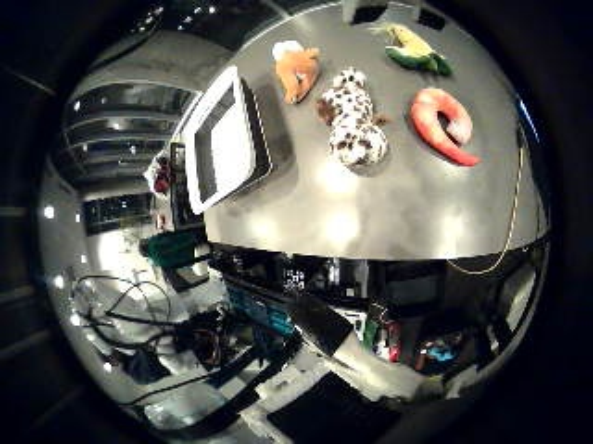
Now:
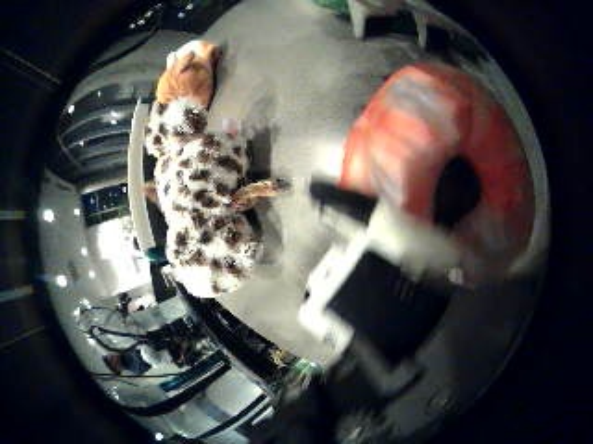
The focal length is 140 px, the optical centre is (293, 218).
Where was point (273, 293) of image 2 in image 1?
[383, 185]
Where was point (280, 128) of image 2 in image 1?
[380, 100]
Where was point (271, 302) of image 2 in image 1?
[380, 196]
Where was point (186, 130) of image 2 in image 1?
[361, 83]
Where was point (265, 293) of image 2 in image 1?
[376, 189]
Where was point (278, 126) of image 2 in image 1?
[378, 99]
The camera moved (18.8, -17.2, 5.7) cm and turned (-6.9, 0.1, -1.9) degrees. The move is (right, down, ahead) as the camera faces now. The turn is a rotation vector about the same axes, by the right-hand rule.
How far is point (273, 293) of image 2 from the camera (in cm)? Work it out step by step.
In image 1: (383, 185)
Lens distortion: too large to triangulate
Estimated depth ≈ 15.7 cm
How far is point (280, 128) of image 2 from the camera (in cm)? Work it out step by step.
In image 1: (380, 100)
Lens distortion: too large to triangulate
Estimated depth ≈ 10.4 cm
